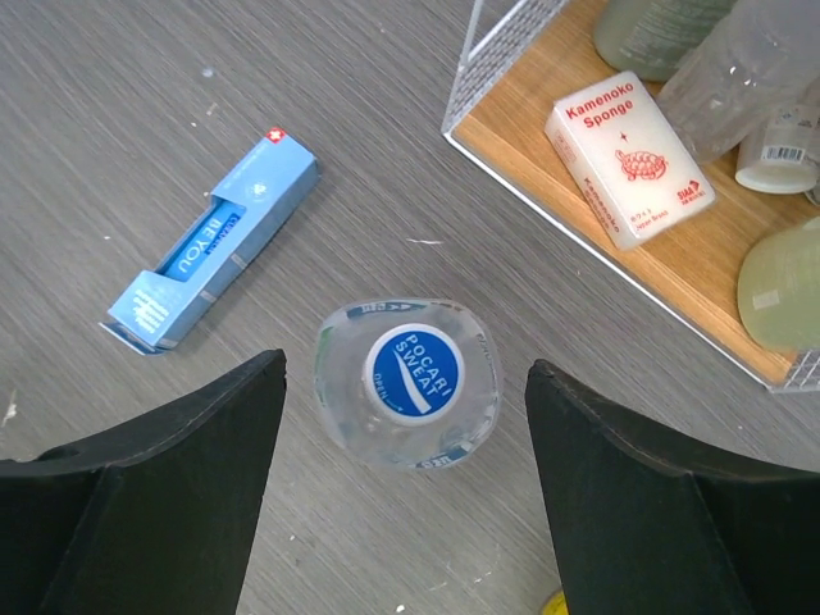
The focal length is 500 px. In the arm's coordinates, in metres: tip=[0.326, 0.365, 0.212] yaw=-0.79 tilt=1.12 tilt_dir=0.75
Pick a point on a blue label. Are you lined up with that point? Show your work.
Blue label: at (417, 368)
Spot straight below the gripper: (402, 367)
Error right in the picture: about 0.004 m
Error up in the picture: about -0.001 m
Picture right, in the arm's axes = (cos(yaw), sin(yaw)) = (cos(-0.79), sin(-0.79)) = (0.704, -0.710)
Picture up, in the arm's axes = (-sin(yaw), cos(yaw)) = (0.710, 0.704)
Move = error right * picture right + error up * picture up = 0.004 * (0.704, -0.710) + (-0.001) * (0.710, 0.704) = (0.002, -0.004) m
Goal = tip + move = (0.326, 0.365) + (0.002, -0.004) = (0.328, 0.361) m
Length of the move = sqrt(0.002^2 + (-0.004)^2) = 0.004 m
Lined up (within 0.02 m)? 0.004 < 0.02, so yes
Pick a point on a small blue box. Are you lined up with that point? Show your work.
Small blue box: at (260, 192)
Spot straight below the gripper: (402, 367)
Error right in the picture: about -0.088 m
Error up in the picture: about 0.130 m
Picture right, in the arm's axes = (cos(yaw), sin(yaw)) = (cos(-0.79), sin(-0.79)) = (0.704, -0.710)
Picture up, in the arm's axes = (-sin(yaw), cos(yaw)) = (0.710, 0.704)
Move = error right * picture right + error up * picture up = -0.088 * (0.704, -0.710) + 0.130 * (0.710, 0.704) = (0.030, 0.154) m
Goal = tip + move = (0.326, 0.365) + (0.030, 0.154) = (0.356, 0.519) m
Length of the move = sqrt(0.030^2 + 0.154^2) = 0.157 m
Lined up (within 0.02 m)? 0.157 >= 0.02, so no
